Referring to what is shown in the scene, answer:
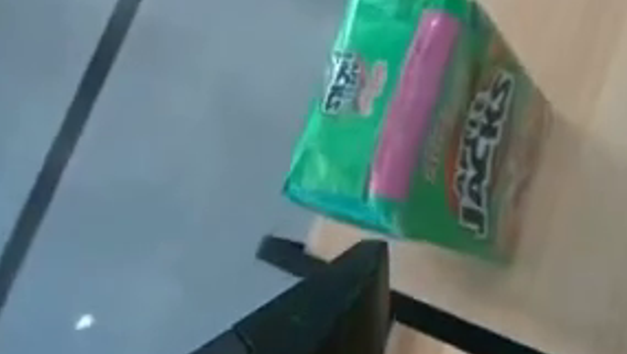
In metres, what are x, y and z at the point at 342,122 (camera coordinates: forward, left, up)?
(0.204, -0.009, 0.016)

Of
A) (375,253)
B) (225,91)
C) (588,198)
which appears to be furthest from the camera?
(225,91)

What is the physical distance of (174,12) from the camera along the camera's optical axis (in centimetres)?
183.0

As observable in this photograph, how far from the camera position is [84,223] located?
5.975 feet

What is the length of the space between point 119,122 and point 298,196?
1.69 meters

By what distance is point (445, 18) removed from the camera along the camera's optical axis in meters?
0.20

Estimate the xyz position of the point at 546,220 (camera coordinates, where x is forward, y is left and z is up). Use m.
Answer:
(0.290, -0.098, -0.019)

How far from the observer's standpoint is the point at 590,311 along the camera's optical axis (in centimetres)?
27.3

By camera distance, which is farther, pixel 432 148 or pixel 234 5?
pixel 234 5

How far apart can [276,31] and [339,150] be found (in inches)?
59.16

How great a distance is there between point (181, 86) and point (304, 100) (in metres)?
0.34

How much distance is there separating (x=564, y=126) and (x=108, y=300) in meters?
1.57

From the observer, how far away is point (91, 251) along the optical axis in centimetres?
179.4

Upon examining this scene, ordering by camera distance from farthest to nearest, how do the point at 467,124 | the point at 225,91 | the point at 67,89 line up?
the point at 67,89, the point at 225,91, the point at 467,124

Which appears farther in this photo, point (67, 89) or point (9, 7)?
point (9, 7)

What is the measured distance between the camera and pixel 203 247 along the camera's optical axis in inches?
64.54

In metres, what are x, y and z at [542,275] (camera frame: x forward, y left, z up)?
(0.286, -0.095, -0.042)

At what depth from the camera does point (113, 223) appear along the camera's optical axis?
5.837 feet

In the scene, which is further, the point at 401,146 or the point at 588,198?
the point at 588,198

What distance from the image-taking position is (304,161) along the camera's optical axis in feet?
0.68

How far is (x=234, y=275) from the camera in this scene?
5.200ft

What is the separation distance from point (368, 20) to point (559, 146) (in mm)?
128

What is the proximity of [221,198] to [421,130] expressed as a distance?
4.802ft
